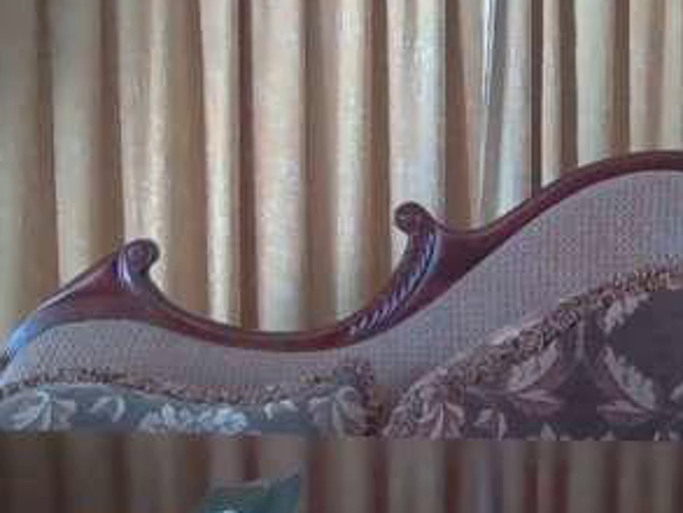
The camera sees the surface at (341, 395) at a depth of 65.1 in.
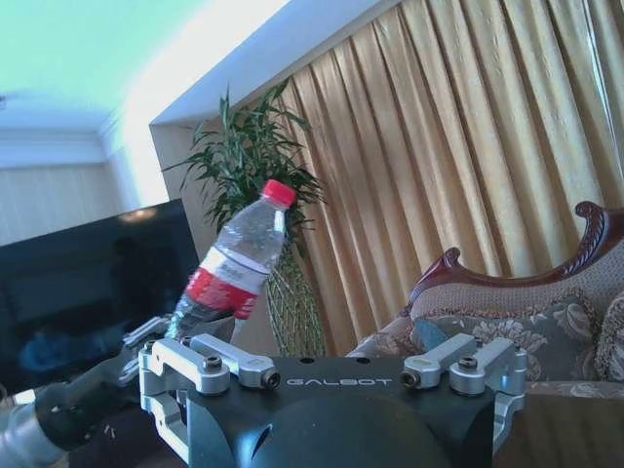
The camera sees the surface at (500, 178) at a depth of 82.6 in.
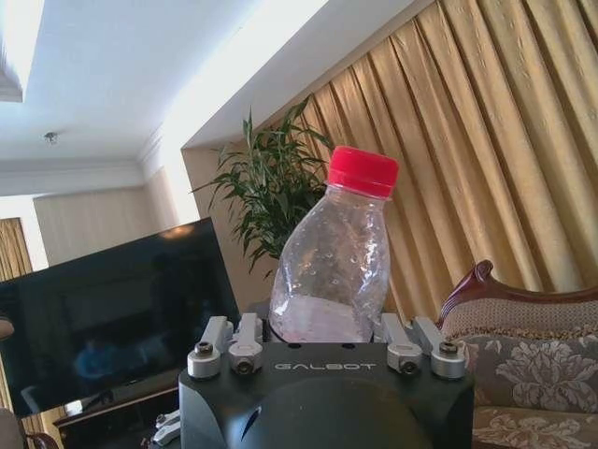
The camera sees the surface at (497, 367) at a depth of 53.7 in.
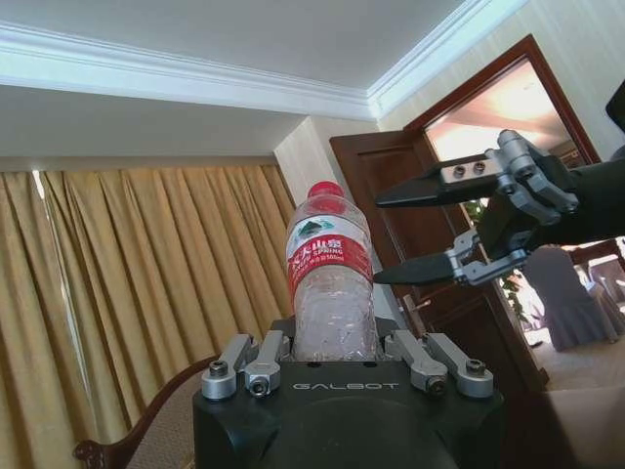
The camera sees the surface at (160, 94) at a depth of 70.3 in.
